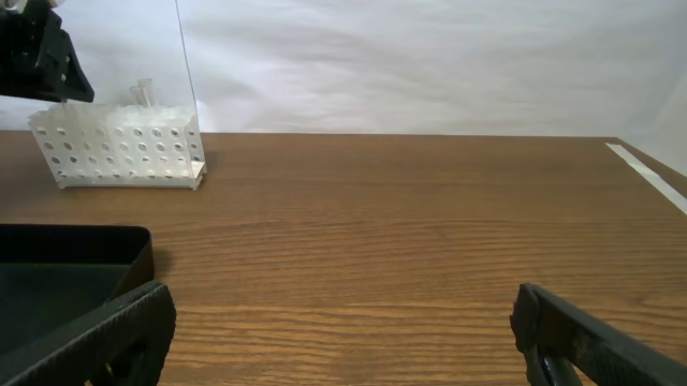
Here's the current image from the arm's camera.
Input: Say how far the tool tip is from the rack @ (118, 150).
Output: 42 centimeters.
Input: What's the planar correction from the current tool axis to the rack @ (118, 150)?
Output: Left 27 centimeters and down 8 centimeters.
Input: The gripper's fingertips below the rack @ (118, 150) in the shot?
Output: Yes.
